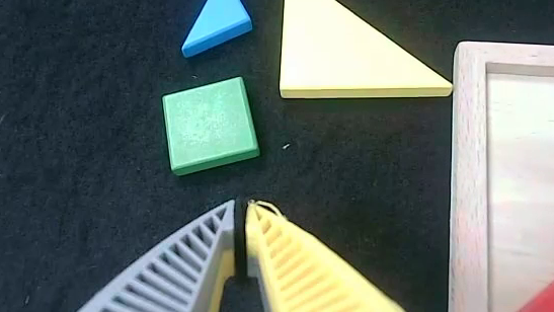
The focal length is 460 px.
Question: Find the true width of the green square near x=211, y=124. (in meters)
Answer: about 0.035 meters

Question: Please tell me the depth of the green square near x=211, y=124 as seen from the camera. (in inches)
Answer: about 7.3 inches

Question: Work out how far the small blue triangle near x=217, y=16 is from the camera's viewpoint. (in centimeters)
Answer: about 20.9 centimeters

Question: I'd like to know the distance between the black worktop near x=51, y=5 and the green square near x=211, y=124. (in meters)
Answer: about 0.116 meters

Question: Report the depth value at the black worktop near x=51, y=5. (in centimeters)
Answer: about 23.4 centimeters

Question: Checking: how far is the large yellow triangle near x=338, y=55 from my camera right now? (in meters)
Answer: about 0.194 meters

